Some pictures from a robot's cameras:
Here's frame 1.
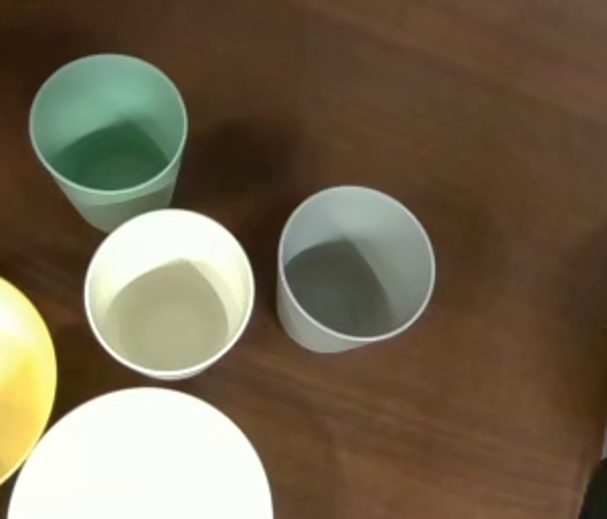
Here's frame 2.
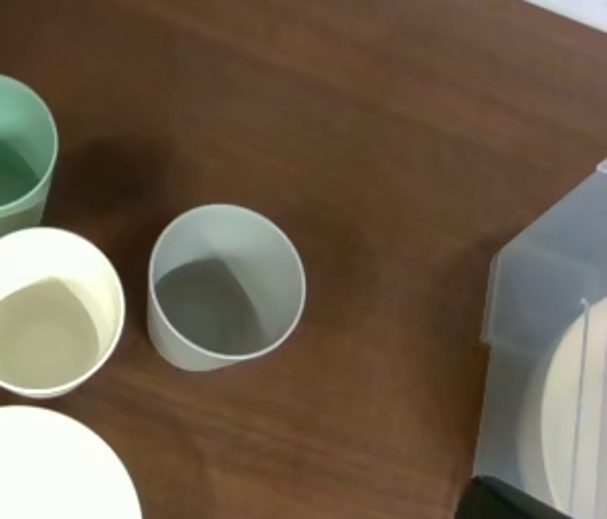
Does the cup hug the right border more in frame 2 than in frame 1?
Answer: no
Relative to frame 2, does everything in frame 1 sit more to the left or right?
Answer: right
